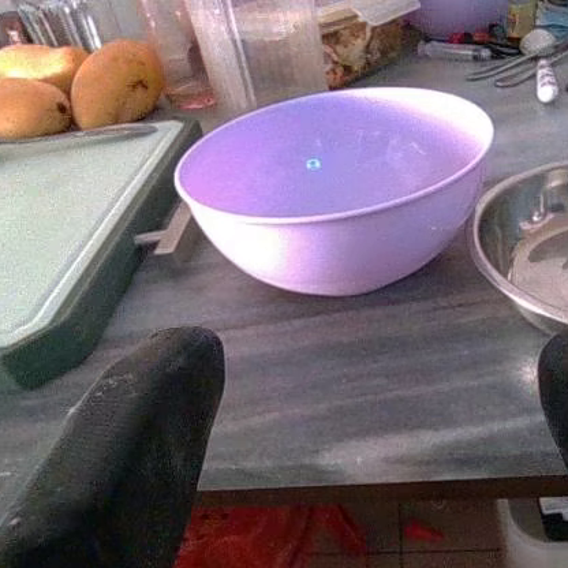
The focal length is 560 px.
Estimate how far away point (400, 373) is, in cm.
21.9
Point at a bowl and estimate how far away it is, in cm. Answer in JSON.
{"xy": [333, 191], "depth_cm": 29.4}
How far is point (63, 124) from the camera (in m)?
0.465
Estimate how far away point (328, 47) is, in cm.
47.8
